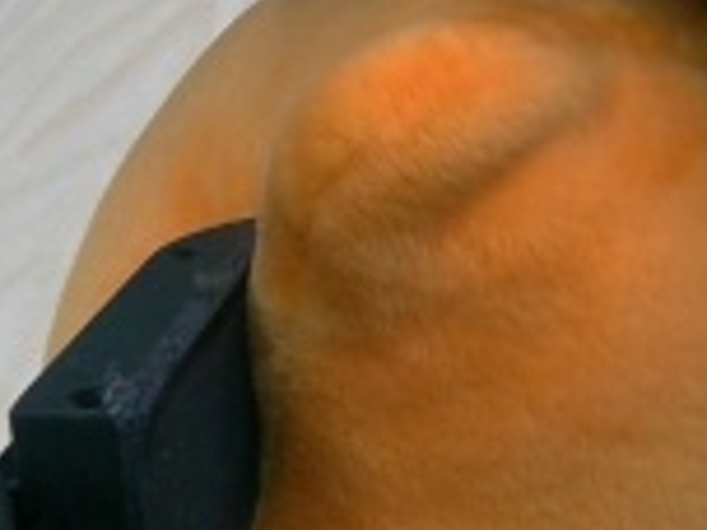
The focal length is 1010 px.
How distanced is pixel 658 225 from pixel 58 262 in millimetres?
184

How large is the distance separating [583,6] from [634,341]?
0.027 metres

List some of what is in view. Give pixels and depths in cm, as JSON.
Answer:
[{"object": "orange plush", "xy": [462, 151], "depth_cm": 7.4}]

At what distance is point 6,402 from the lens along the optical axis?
215 millimetres

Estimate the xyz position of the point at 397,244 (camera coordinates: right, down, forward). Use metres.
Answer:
(0.003, -0.001, 0.069)

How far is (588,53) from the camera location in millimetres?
76

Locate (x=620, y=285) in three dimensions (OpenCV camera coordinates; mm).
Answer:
(20, 2, 74)

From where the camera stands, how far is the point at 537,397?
7.4 centimetres

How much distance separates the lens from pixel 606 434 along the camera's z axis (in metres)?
0.073

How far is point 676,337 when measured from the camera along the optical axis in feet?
0.243

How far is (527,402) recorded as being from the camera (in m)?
0.074

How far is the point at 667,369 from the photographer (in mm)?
74

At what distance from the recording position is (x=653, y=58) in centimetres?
7.7

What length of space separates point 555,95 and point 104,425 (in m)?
0.039
